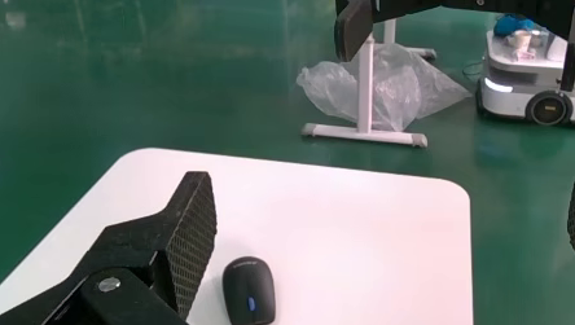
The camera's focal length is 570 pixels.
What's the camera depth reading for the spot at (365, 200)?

~854 mm

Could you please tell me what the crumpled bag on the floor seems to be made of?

It seems to be made of clear, thin plastic.

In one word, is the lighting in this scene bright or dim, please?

Bright

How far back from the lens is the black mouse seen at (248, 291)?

~645 mm

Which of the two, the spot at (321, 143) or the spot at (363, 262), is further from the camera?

the spot at (321, 143)

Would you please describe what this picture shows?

A dark computer mouse rests on a white tabletop between black gripper parts, with a green floor, a clear plastic bag, a white stand and a wheeled white machine in the background.

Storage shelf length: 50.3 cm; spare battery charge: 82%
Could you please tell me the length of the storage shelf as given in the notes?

50.3 cm

